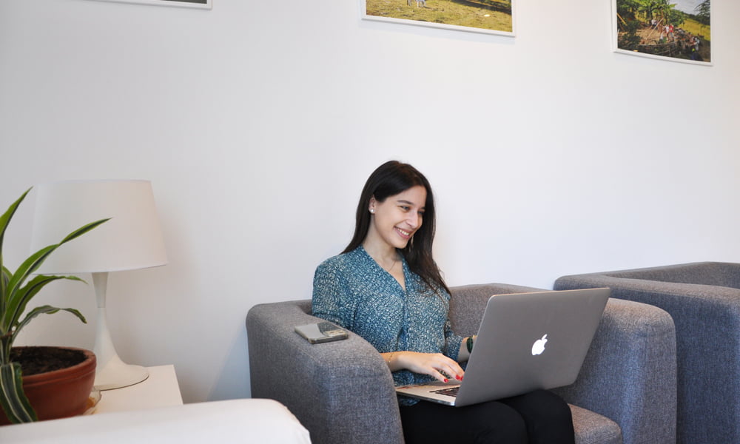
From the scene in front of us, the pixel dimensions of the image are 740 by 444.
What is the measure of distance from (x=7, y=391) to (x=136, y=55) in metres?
1.27

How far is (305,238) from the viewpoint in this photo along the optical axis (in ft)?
6.89

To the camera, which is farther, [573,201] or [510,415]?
[573,201]

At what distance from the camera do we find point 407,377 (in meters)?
1.73

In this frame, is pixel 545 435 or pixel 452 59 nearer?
pixel 545 435

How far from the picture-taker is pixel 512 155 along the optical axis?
2.51 metres

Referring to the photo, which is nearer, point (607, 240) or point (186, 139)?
point (186, 139)

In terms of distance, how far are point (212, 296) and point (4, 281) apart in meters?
0.97

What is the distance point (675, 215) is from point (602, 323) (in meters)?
1.51

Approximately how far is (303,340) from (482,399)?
19.2 inches

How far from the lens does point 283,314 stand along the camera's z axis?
70.1 inches

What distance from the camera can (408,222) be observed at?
1855mm

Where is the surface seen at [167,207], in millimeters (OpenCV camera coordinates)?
(-661, -47, 1891)

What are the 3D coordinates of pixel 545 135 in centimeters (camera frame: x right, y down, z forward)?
(79, -39, 260)

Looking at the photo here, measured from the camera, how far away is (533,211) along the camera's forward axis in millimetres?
2566

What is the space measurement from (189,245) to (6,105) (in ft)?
2.19

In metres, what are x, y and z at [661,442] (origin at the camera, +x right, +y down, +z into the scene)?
(0.87, 0.66, 1.73)

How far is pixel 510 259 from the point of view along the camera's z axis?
251 cm

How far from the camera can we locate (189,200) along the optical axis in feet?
6.30

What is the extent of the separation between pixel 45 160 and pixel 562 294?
1544 mm

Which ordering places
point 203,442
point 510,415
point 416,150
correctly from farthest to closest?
1. point 416,150
2. point 510,415
3. point 203,442

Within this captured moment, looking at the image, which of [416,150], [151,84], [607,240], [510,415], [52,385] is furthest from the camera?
[607,240]

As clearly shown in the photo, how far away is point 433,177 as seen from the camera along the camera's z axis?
2332 mm
